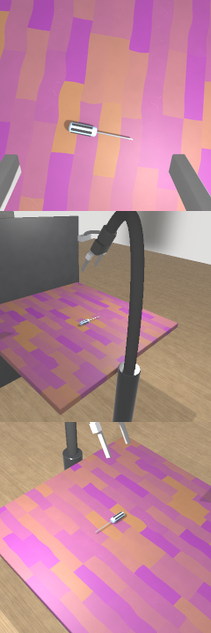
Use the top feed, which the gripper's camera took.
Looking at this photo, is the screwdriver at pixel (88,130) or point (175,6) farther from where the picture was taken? point (175,6)
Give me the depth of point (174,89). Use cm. 45.9 centimetres
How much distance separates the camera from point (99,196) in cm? 41.2 centimetres
